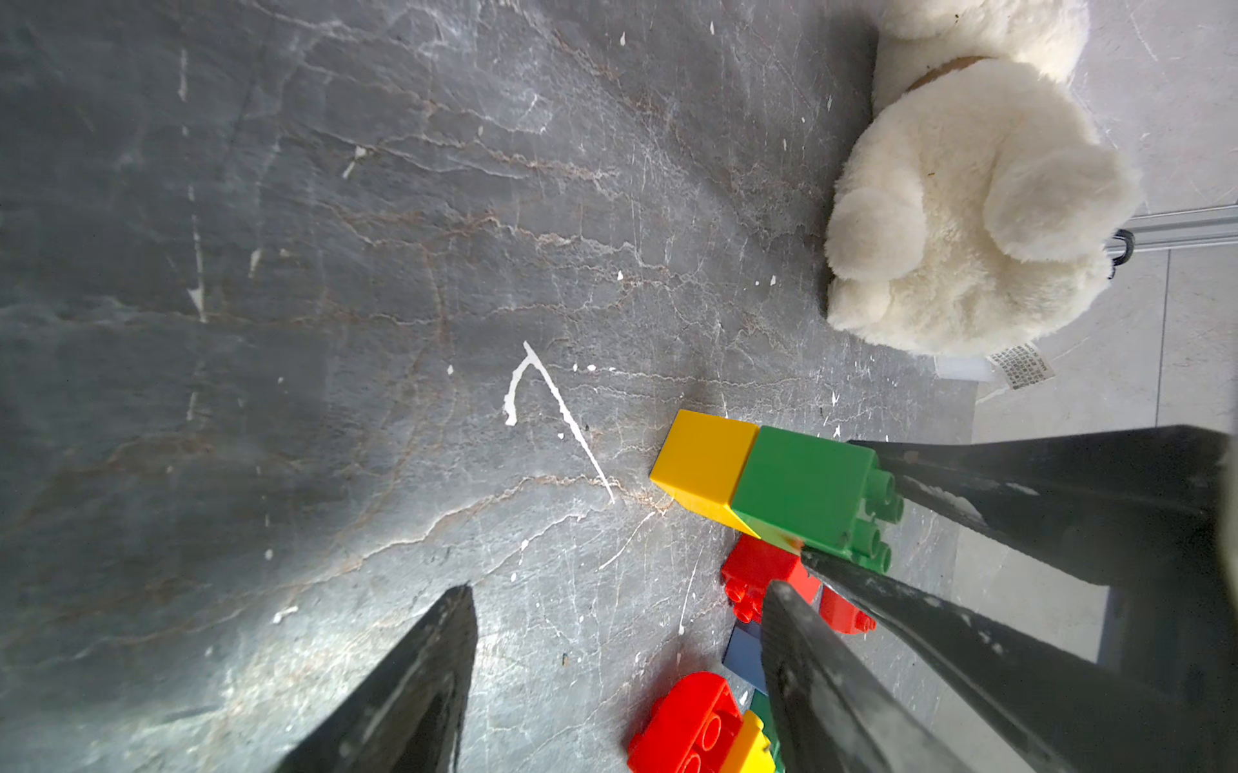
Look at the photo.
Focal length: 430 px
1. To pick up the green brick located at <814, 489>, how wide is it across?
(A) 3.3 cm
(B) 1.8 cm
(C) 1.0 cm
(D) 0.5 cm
(A)
